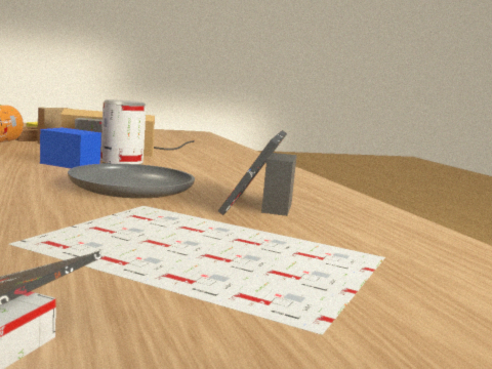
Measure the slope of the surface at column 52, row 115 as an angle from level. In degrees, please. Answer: 90°.
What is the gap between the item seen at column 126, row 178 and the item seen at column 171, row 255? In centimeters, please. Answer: 2.3 cm.
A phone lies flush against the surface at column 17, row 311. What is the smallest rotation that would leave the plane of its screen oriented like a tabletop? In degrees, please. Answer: 1°.
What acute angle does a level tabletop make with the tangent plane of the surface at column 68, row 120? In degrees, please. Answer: 72°.
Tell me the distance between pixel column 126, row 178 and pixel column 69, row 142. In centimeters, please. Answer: 12.7 cm.
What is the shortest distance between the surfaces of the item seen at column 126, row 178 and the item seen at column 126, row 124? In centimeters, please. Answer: 8.1 cm.
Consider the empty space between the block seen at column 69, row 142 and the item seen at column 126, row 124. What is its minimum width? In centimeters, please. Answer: 1.6 cm.
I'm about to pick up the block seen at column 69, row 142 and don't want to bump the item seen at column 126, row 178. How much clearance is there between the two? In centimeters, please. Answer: 5.6 cm.
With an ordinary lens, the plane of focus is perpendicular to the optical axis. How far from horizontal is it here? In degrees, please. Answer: 79°.
